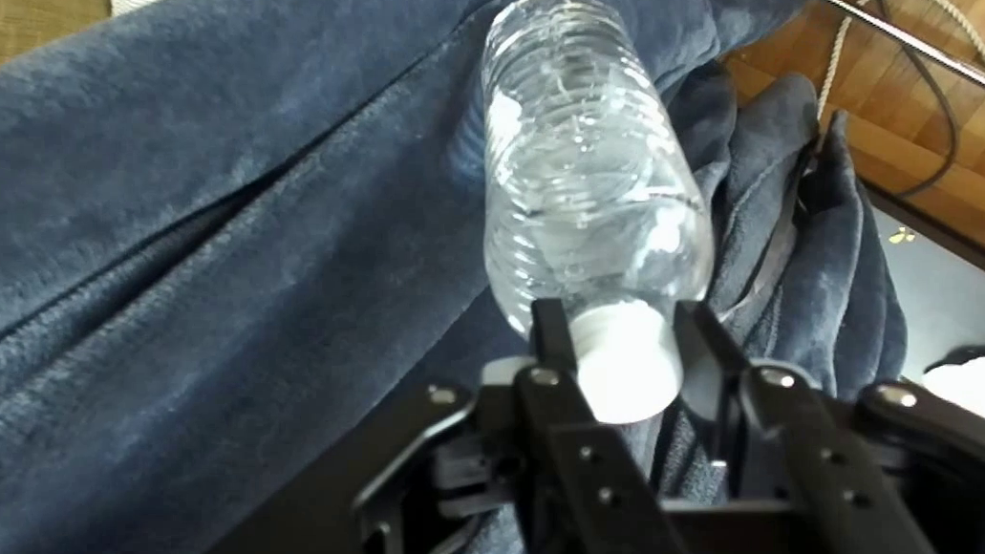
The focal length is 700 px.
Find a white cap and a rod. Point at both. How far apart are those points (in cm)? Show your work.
White cap: at (629, 372), depth ≈ 15.6 cm
Rod: at (952, 66), depth ≈ 113.7 cm
Gap across the image ≈ 80.2 cm
Depth gap = 113.7 - 15.6 = 98.1 cm
Total distance = sqrt(gap across the image^2 + depth gap^2) = sqrt(80.2^2 + 98.1^2) = 126.7 cm
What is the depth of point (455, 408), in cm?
11.7
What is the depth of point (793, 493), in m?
0.094
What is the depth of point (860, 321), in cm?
50.9
